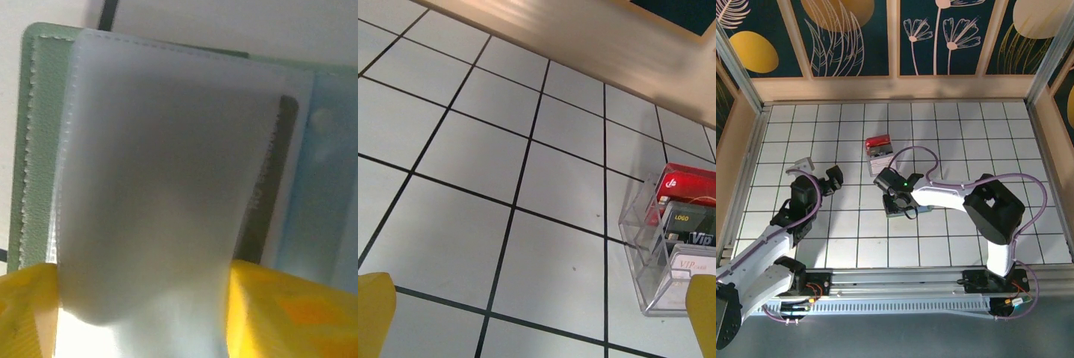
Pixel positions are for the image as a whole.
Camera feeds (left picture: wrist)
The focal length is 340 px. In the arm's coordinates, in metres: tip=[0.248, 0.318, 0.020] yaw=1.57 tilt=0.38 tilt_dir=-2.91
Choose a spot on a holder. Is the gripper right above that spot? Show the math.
Holder: pixel (36, 161)
Spot straight below the gripper: (138, 280)
Gap right in the picture ≈ -0.027 m
Gap up in the picture ≈ 0.034 m
Picture right, in the arm's axes = (cos(yaw), sin(yaw)) = (cos(1.57), sin(1.57)) = (0.001, 1.000)
Picture up, in the arm's axes = (-sin(yaw), cos(yaw)) = (-1.000, 0.001)
Move = gap right · picture right + gap up · picture up = -0.027 · (0.001, 1.000) + 0.034 · (-1.000, 0.001) = (-0.034, -0.027) m
Goal = tip + move = (0.248, 0.318) + (-0.034, -0.027) = (0.214, 0.291) m
Length of the move = √((-0.034)² + (-0.027)²) = 0.043 m
Lined up (within 0.02 m)? 0.043 ≥ 0.02, so no
